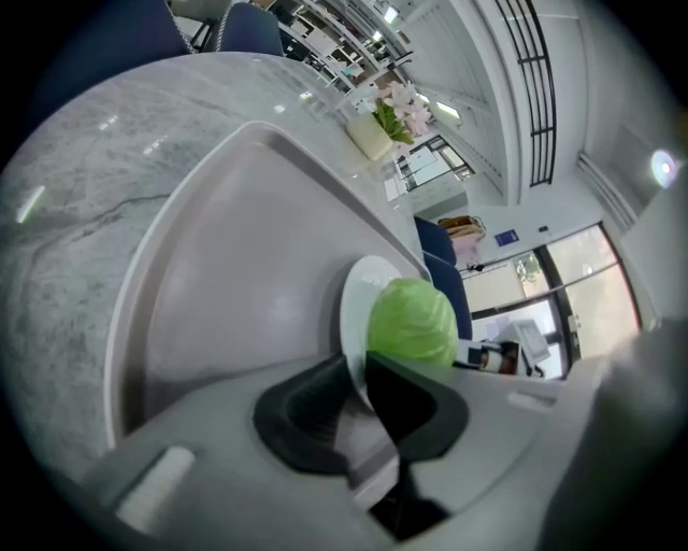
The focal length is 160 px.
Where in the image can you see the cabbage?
(411, 320)

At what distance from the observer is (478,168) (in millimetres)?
3336

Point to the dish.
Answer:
(354, 313)

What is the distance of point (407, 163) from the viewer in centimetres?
470.6

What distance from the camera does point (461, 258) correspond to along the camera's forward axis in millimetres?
3142

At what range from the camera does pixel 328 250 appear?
0.141 m

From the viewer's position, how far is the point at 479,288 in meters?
2.962

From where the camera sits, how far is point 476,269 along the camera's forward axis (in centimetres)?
265.9

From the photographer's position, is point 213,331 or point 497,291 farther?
point 497,291

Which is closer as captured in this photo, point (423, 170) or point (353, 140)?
point (353, 140)

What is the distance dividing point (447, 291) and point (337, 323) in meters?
0.479

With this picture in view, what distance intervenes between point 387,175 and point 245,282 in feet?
1.829

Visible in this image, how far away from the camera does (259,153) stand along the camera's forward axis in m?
0.103

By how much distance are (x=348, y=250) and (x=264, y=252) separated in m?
0.087

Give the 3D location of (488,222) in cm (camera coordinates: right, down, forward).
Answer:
(314.2, -118.0, 297.4)

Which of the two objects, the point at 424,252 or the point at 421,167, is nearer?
the point at 424,252

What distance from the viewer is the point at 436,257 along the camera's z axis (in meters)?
0.554

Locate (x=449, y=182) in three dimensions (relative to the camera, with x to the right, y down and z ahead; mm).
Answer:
(2509, -2322, 3443)

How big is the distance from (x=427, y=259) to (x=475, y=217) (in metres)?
3.578
